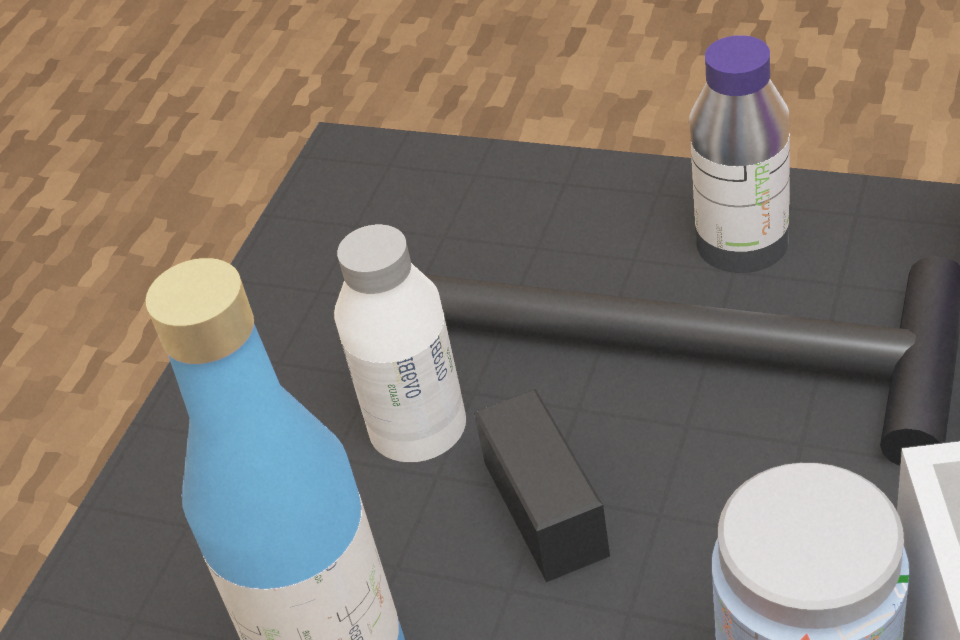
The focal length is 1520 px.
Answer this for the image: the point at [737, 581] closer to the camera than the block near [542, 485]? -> Yep
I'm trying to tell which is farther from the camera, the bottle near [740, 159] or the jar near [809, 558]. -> The bottle, I'd say.
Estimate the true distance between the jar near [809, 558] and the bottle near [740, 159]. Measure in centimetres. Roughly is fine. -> About 27 centimetres apart.
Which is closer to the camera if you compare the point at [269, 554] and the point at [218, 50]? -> The point at [269, 554] is closest.
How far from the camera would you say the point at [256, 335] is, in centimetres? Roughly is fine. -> 48 centimetres.
